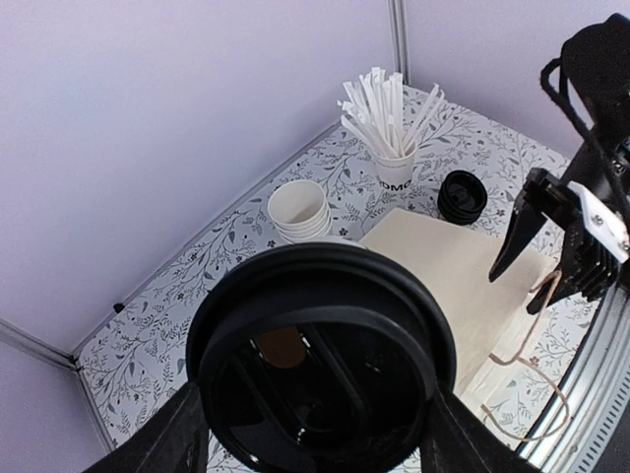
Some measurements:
Between point column 67, row 162 and point column 348, row 159, the one lying at greater depth is point column 348, row 159.
Seen from the camera, point column 297, row 57 lies at a depth of 0.662 metres.
Point column 307, row 209 sits 0.537 metres from the camera.
Relative to the camera, point column 515, row 101 sits at a depth of 0.696 metres.
Between point column 88, row 138 and point column 330, row 197, the nearer to the camera turns out to be point column 88, row 138.
